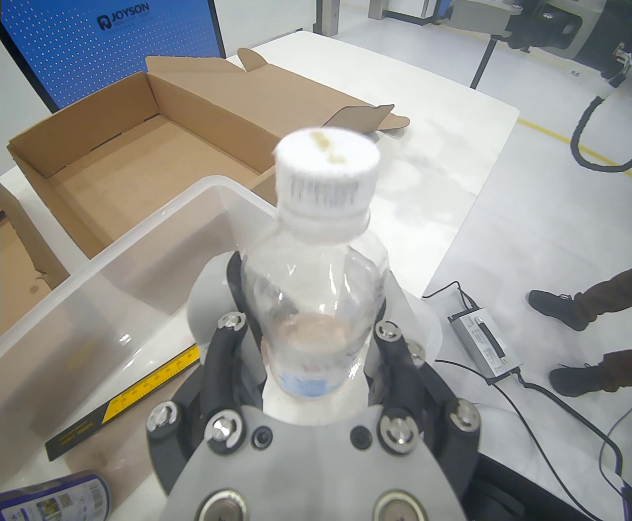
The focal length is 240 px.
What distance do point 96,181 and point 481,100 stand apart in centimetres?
71.5

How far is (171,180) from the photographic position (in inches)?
12.32

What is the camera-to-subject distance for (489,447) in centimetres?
49.7

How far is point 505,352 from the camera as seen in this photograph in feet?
2.83

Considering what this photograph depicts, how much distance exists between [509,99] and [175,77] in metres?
2.96

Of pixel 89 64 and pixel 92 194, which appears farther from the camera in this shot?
pixel 89 64

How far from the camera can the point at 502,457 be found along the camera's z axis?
0.48 m

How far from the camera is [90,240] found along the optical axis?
9.26 inches

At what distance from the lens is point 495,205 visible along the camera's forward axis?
52.65 inches

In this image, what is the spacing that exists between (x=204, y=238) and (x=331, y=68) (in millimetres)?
529

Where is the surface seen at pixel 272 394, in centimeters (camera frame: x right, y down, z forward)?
(-3.3, 10.4, 19.8)

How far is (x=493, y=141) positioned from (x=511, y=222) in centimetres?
119.9

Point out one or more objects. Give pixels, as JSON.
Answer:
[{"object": "clear bottle", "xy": [321, 237]}]

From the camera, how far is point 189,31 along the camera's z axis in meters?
1.81

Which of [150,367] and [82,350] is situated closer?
[82,350]

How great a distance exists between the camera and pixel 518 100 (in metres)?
2.03

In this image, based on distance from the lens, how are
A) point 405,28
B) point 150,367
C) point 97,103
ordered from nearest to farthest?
point 150,367 < point 97,103 < point 405,28

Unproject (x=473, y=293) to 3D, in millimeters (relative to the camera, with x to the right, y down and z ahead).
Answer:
(739, 103, 1057)
